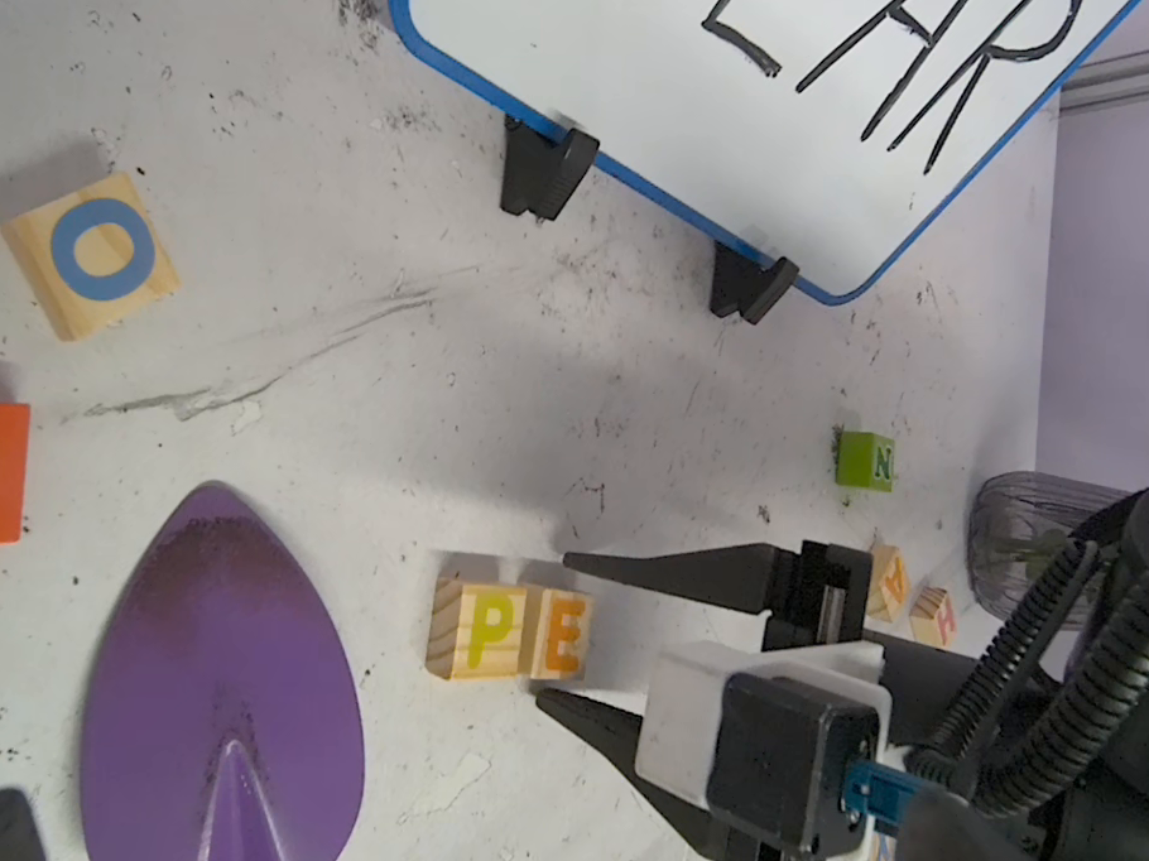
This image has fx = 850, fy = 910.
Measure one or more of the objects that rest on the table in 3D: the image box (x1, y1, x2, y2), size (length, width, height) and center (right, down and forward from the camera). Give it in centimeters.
1. black stand clip: [500, 117, 600, 221]; [3.0, 1.1, 3.5]; [-1.2, -8.8, 29.6] cm

